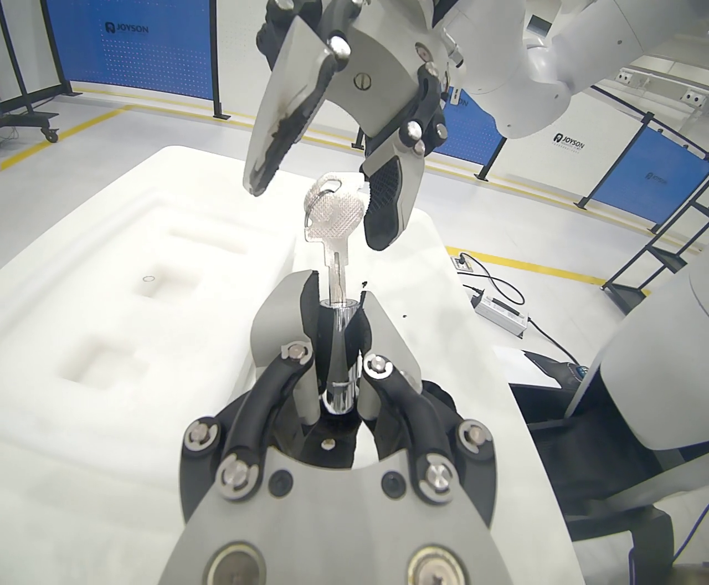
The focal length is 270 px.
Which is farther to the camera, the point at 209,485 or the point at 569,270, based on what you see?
the point at 569,270

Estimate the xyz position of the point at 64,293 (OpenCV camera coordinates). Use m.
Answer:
(-0.243, -0.003, 0.220)

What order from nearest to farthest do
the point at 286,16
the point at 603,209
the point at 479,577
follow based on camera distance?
the point at 479,577 → the point at 286,16 → the point at 603,209

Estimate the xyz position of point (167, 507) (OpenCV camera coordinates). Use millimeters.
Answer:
(-116, 142, 168)

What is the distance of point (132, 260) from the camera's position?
0.877ft

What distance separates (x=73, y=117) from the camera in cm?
195.3

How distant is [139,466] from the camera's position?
0.487 ft

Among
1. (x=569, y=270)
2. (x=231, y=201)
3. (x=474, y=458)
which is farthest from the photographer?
(x=569, y=270)

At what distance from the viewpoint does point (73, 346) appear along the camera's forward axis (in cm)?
19.5

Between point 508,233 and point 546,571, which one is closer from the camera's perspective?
point 546,571

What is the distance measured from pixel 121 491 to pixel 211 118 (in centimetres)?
322.0

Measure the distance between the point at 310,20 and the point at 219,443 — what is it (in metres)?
0.149

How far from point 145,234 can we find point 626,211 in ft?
16.537

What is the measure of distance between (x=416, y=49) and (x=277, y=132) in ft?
0.297

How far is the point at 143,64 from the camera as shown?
2.242 m

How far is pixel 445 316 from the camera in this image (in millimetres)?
386

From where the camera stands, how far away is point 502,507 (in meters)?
0.222

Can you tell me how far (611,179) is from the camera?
2897 millimetres

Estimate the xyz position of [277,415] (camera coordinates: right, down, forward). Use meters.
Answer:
(-0.017, 0.032, 0.071)

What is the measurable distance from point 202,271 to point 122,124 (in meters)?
2.757

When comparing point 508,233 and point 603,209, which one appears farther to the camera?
point 603,209

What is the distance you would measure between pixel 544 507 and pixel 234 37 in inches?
130.83

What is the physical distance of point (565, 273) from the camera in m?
1.896
